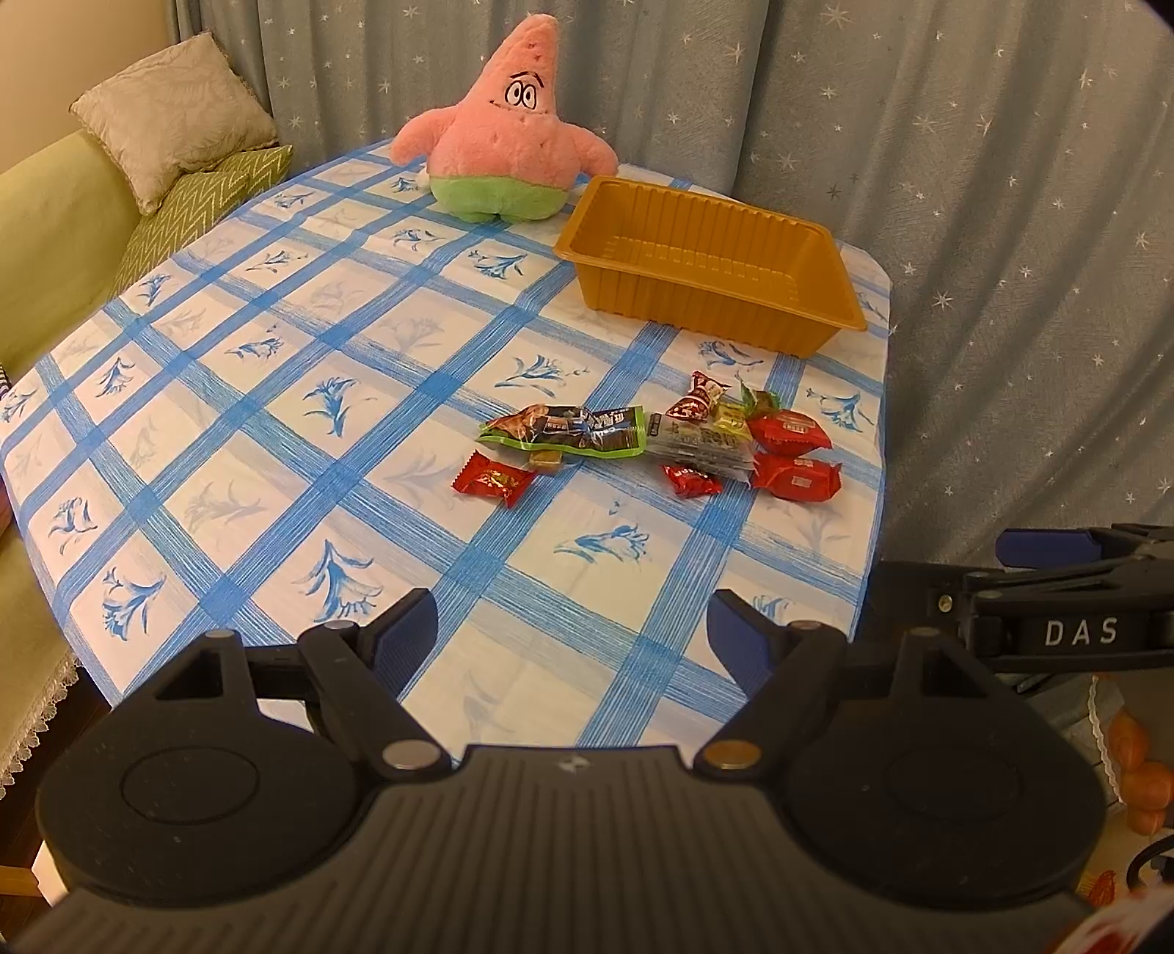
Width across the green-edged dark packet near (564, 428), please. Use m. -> Around 0.030 meters.
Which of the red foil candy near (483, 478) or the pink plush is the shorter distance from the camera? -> The red foil candy.
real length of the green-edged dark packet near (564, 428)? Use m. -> Around 0.109 meters.
